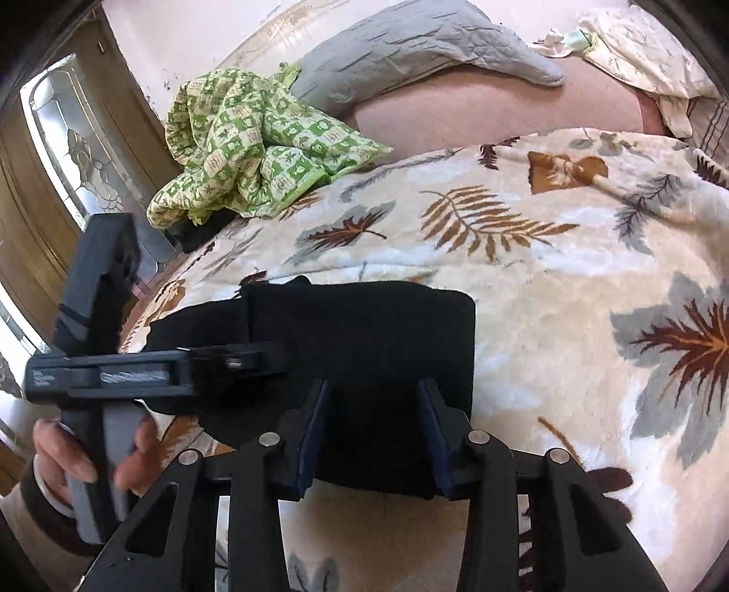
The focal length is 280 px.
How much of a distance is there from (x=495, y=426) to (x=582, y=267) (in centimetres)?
14.2

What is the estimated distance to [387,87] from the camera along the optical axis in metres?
0.434

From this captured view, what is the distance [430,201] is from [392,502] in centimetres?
31.6

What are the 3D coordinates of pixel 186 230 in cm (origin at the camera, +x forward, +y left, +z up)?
(65.4, 53.4, 24.0)

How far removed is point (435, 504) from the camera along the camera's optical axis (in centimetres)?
11.2

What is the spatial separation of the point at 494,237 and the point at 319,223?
26.1 cm

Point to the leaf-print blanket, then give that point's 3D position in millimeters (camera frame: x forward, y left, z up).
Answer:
[570,283], at (167, -144, 22)

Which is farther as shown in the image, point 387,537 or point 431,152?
point 431,152

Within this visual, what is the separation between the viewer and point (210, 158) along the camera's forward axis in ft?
1.418

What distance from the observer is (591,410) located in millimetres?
108

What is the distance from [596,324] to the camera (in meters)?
0.138

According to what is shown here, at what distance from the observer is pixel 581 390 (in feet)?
0.388

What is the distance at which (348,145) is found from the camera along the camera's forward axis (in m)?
0.456

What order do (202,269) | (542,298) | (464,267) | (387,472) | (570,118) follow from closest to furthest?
(387,472) → (542,298) → (464,267) → (570,118) → (202,269)

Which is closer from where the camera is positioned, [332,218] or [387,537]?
[387,537]

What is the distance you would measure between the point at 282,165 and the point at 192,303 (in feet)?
1.010

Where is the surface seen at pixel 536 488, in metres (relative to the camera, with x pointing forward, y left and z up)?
(0.062, -0.050, -0.053)

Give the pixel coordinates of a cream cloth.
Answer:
(647, 50)

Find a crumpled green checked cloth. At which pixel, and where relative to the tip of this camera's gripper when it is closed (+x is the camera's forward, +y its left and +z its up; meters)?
[255,146], offset (0.331, 0.237, 0.376)

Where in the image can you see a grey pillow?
(410, 50)

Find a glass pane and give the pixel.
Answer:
(59, 137)

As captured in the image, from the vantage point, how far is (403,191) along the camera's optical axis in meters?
0.369
